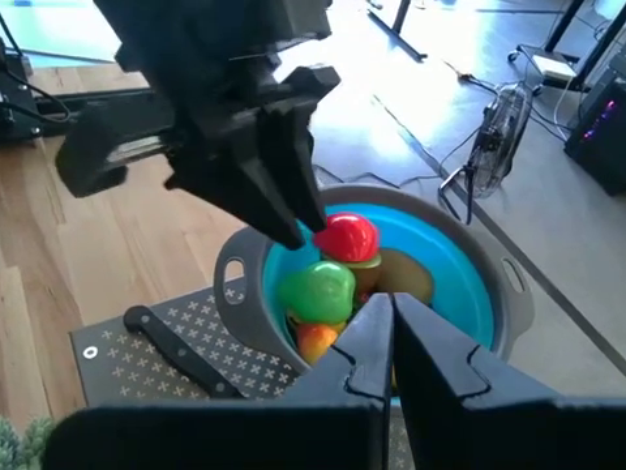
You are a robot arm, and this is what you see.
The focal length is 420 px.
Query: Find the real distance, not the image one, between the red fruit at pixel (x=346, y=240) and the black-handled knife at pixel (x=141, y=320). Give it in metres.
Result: 0.167 metres
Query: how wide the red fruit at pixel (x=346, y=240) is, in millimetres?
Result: 53 millimetres
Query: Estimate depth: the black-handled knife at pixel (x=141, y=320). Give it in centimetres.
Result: 31.7 centimetres
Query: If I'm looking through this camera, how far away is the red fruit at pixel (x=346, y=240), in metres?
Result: 0.334 metres
